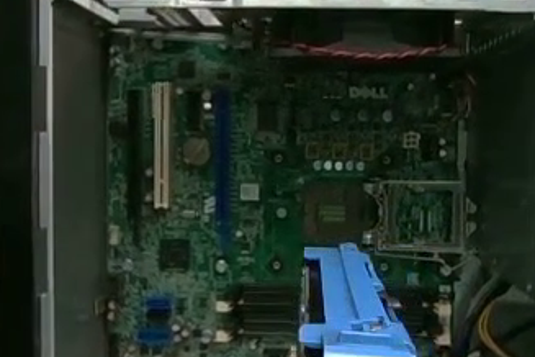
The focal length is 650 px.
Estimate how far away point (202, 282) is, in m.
0.46
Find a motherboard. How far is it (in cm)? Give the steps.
Location: (251, 158)
Edge pixels: (109, 205), (467, 207)
Size in pixels = √((467 - 109)² + (207 - 205)²) = 358 px
Real size ≈ 24.6 cm
Distance = focal length · real size / size in pixels = 650 · 24.6 / 358 = 44.7 cm
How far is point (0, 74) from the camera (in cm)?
29.4
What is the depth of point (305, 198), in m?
0.45
